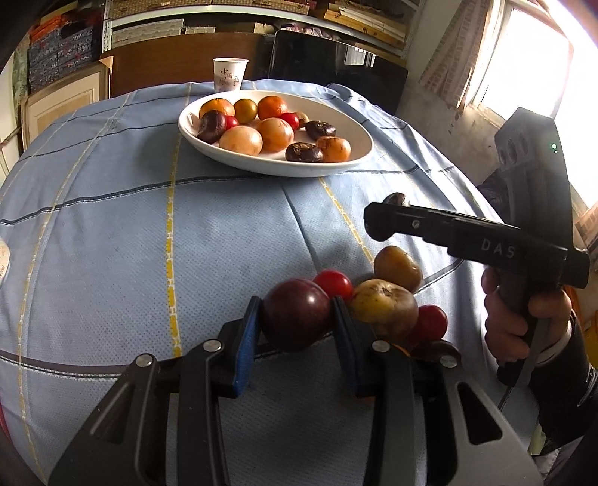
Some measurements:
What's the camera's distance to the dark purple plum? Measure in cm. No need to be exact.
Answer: 10
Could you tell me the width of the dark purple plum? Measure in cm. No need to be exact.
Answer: 4
